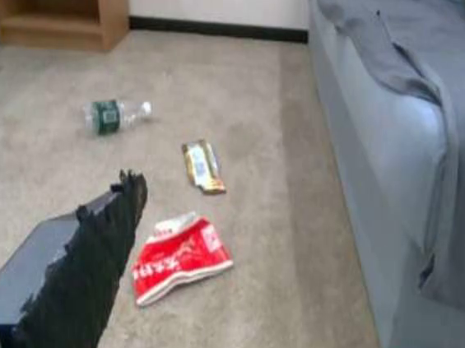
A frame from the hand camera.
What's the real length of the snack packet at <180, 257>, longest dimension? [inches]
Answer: 6.0
